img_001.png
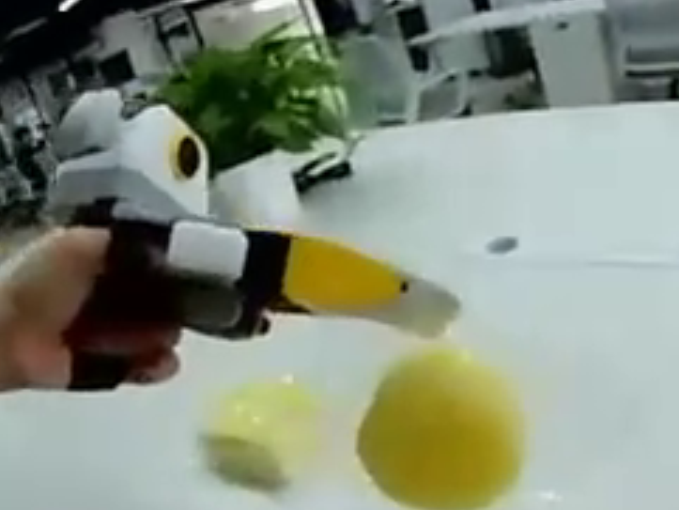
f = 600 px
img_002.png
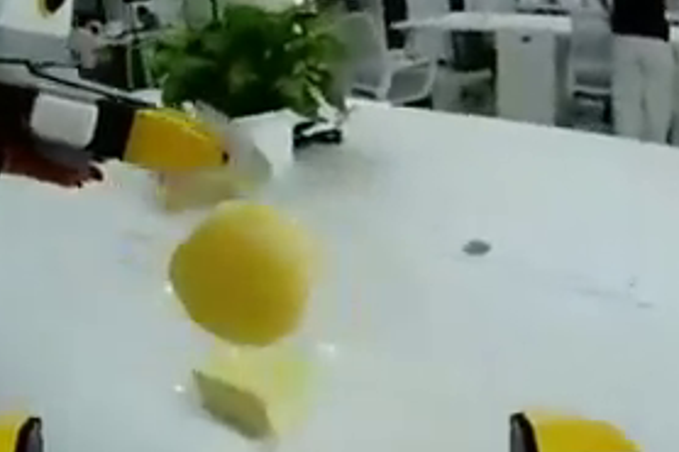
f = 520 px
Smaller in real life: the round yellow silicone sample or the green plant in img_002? The round yellow silicone sample.
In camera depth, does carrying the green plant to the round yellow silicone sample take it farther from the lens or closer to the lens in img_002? Closer.
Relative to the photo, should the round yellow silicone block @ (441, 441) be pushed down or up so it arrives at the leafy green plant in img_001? Up.
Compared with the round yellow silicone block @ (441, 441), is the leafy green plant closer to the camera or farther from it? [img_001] Farther.
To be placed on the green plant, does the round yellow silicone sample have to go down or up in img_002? Up.
